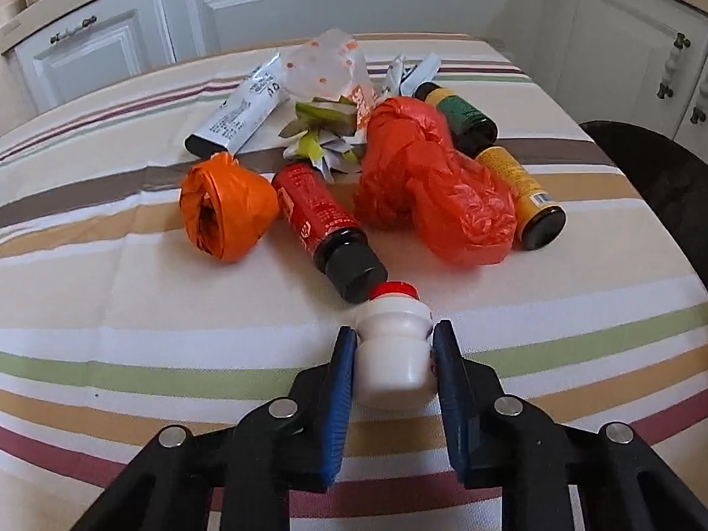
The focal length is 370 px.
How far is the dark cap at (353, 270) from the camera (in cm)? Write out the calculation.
True size ~ 1.9 cm
Edges: (334, 286), (375, 255)
Apparent size = sqrt((375 - 334)**2 + (286 - 255)**2) = 51 px
Depth = focal length * true size / apparent size = 370 * 1.9 / 51 = 13.8 cm
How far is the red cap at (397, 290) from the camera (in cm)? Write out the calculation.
True size ~ 1.5 cm
Edges: (371, 290), (416, 290)
Apparent size = 416 - 371 = 45 px
Depth = focal length * true size / apparent size = 370 * 1.5 / 45 = 12.3 cm
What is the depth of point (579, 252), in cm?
16.0
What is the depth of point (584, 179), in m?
0.20
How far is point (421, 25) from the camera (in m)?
0.65
